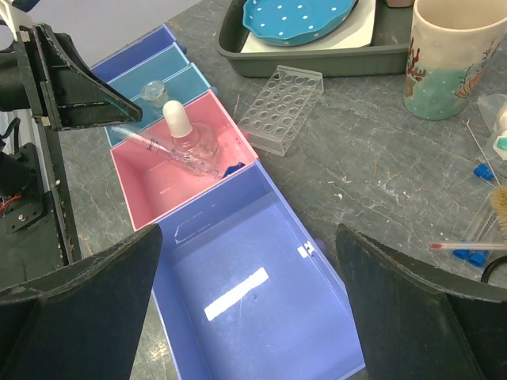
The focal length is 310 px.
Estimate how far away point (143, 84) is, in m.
0.546
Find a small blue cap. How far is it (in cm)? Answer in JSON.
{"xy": [483, 172], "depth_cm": 34.6}
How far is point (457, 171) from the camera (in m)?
0.364
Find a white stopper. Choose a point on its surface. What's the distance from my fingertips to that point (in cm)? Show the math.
Where the fingertips would meet: pixel (248, 234), depth: about 14.9 cm
White stopper: pixel (173, 110), depth: about 37.8 cm
Ahead = object depth - fingertip depth = 37.8 - 14.9 = 22.9 cm
Right of the fingertips: about -9.4 cm
Down from the fingertips: about -11.9 cm
Total distance = sqrt(ahead^2 + right^2 + down^2) = sqrt(22.9^2 + (-9.4)^2 + (-11.9)^2) = 27.5 cm
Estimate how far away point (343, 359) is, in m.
0.300
